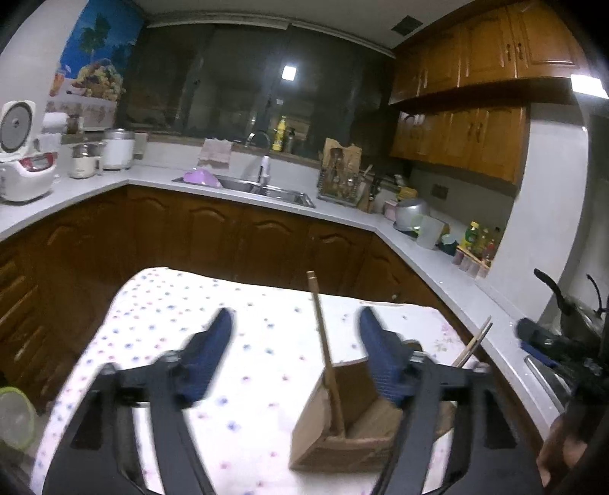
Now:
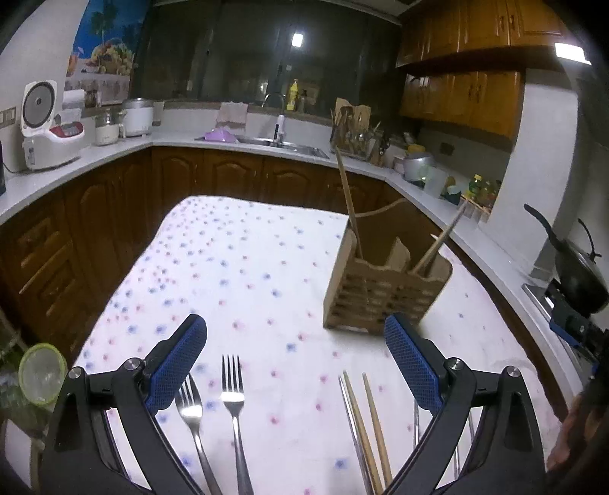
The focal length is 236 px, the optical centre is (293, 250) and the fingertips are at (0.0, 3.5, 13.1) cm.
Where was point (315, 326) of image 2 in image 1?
[279, 469]
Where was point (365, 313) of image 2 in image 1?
[340, 462]
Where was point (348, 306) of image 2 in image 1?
[319, 459]
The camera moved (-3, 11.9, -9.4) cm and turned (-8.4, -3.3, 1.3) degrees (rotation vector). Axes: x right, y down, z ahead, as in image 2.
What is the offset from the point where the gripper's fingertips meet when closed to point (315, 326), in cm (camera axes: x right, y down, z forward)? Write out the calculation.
Same point in image 1: (279, 469)
Lens distortion: too large to triangulate
Depth by eye ≈ 31.4 cm
Right of the camera ≈ 3.1 cm
Down from the camera ≈ 10.5 cm
From the fingertips = (right, down, depth) - fingertips = (3.1, 10.5, 31.4) - (0.0, 3.5, 13.1) = (3.1, 7.0, 18.3) cm
Between the fingers? no
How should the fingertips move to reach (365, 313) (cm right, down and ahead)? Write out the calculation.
Same point in image 1: (340, 462)
Lens distortion: too large to triangulate
Depth by eye ≈ 29.6 cm
Right of the camera ≈ 9.7 cm
Down from the camera ≈ 8.5 cm
From the fingertips = (right, down, depth) - fingertips = (9.7, 8.5, 29.6) - (0.0, 3.5, 13.1) = (9.7, 5.0, 16.5) cm
Between the fingers? no
